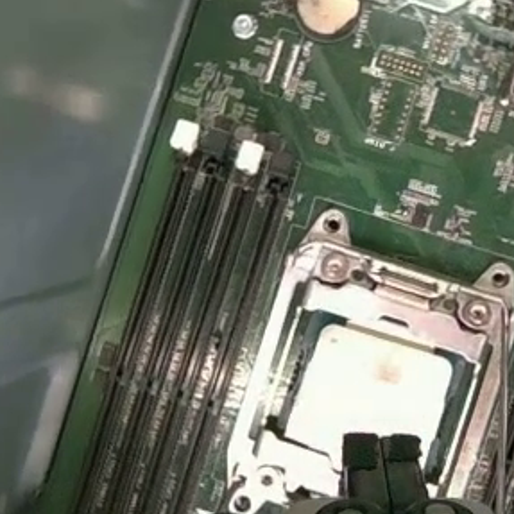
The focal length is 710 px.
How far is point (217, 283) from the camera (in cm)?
22.6
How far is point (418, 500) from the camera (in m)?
0.12
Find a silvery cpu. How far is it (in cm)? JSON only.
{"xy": [373, 391], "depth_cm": 21.8}
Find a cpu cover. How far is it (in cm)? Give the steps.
Pixel: (389, 287)
Edges: (255, 359), (507, 375)
Size in pixels = √((507 - 255)² + (375 - 359)²) = 253 px
Real size ≈ 7.9 cm
Depth = focal length · real size / size in pixels = 710 · 7.9 / 253 = 22.2 cm
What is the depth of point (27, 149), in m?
0.15
